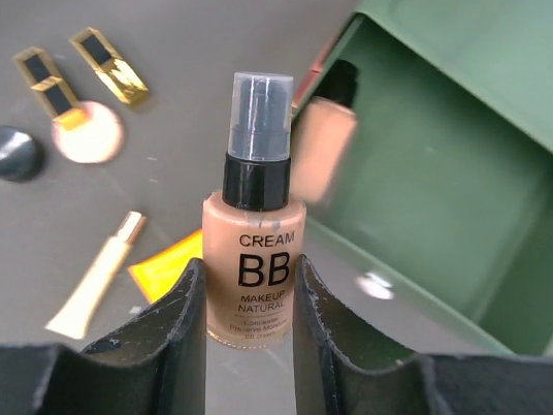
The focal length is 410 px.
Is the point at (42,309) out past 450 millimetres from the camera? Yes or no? No
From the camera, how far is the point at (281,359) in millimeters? 391 millimetres
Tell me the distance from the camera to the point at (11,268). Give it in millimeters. 353 millimetres
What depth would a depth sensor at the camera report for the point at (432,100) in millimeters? 276 millimetres
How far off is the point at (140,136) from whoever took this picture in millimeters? 385 millimetres
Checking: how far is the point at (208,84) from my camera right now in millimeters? 402 millimetres
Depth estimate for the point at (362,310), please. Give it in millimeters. 412 millimetres
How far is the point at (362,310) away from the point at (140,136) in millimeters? 279 millimetres
